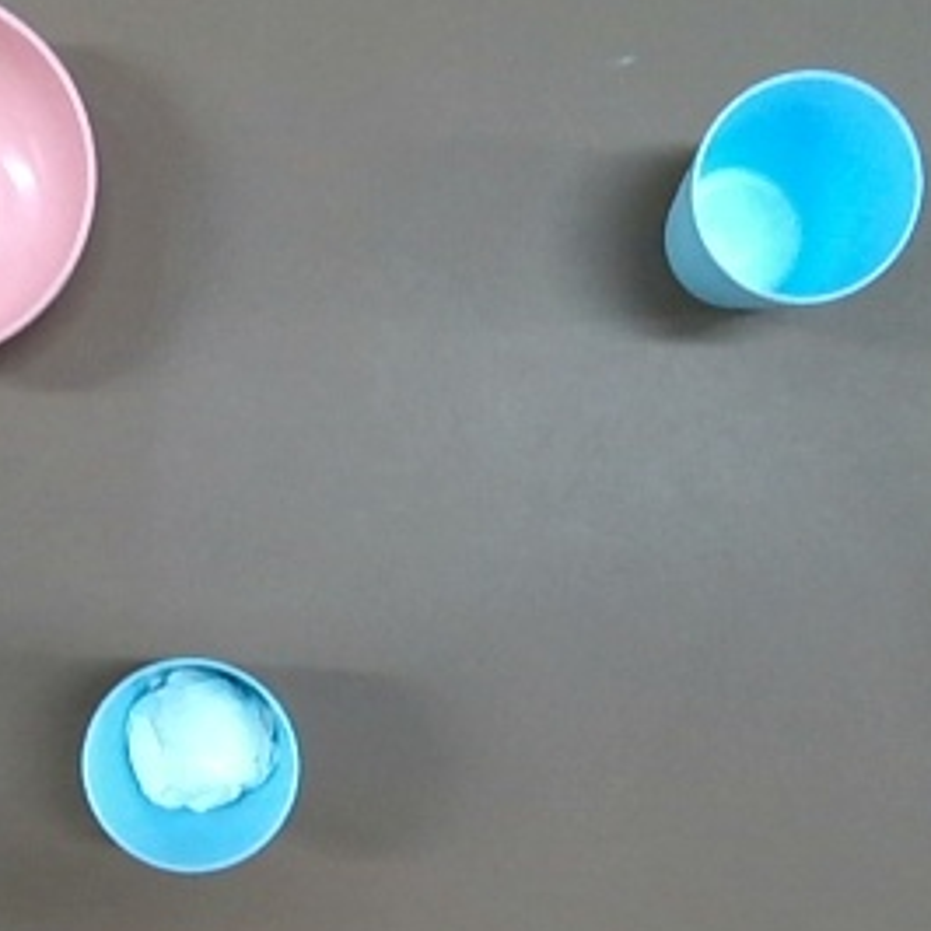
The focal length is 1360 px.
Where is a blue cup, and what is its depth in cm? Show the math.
Location: (803, 190)
Opposite edges: (794, 71), (794, 302)
Size in pixels = 302 - 71 = 231 px
Actual size ~ 8.5 cm
Distance from the camera = focal length * actual size / size in pixels = 1360 * 8.5 / 231 = 50.0 cm
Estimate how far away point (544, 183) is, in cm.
52.7
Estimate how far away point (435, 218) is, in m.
0.53
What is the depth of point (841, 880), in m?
0.55
